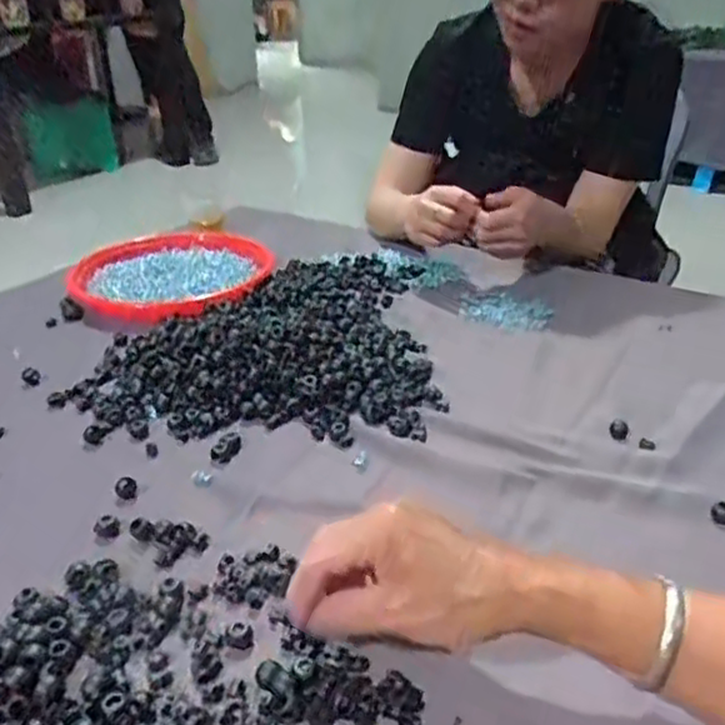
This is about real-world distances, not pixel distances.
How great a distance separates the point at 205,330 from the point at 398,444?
0.752 feet

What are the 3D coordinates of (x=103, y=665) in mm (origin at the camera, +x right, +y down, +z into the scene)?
(-144, 168, 416)

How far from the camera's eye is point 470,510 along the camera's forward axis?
0.558 meters

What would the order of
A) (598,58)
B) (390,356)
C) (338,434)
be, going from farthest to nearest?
(598,58) → (390,356) → (338,434)

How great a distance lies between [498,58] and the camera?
3.135 ft

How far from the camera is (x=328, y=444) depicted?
605 mm

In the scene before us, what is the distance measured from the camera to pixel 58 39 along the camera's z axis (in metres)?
2.494

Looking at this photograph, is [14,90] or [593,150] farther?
[14,90]

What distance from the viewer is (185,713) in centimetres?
39.2

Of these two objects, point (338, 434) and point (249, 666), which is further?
point (338, 434)

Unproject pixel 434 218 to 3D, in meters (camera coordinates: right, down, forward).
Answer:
(0.079, -0.158, 0.822)

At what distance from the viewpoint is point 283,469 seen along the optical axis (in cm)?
59.2

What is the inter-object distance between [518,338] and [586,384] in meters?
0.081

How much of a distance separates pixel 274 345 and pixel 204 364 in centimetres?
6.4

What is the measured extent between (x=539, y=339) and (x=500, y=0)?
379 mm

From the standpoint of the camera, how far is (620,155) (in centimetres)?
117.1

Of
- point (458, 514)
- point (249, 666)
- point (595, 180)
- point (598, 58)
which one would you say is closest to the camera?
point (249, 666)

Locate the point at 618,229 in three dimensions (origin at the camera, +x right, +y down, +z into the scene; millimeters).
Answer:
(421, -220, 1239)

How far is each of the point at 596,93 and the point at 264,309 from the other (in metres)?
0.532

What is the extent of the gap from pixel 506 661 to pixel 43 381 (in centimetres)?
48.8

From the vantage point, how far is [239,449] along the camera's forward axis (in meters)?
0.603

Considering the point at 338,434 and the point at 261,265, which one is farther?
the point at 261,265

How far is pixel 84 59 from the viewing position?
260.0 cm
